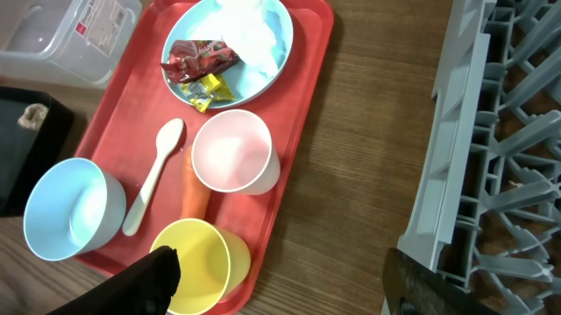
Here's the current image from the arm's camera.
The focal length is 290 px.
(1) Determine whether the light blue bowl @ 76,202 is narrower than 2 inches. Answer in JSON.
Solution: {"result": false}
(2) Distance, the light blue bowl @ 76,202 to the pink cup @ 237,165, in inches? Answer in JSON.
Solution: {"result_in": 9.3}
(3) which of the yellow cup @ 213,252 and the light blue bowl @ 76,202 does the camera see from farther away
Answer in JSON.
Solution: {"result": "light blue bowl"}
